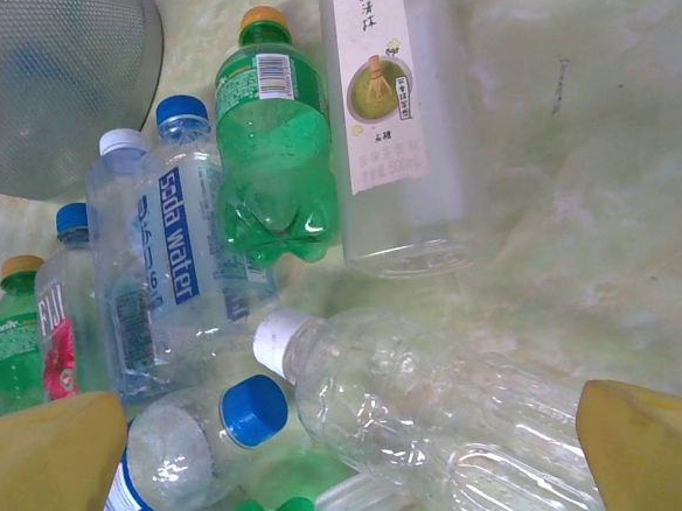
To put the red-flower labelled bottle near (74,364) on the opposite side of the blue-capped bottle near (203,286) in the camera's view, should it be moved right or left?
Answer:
right
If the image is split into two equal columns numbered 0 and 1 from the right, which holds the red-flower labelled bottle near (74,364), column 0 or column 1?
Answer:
column 1
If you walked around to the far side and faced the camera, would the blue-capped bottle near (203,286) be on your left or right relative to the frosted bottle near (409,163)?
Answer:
right
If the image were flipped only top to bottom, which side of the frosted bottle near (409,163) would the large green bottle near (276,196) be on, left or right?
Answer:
left
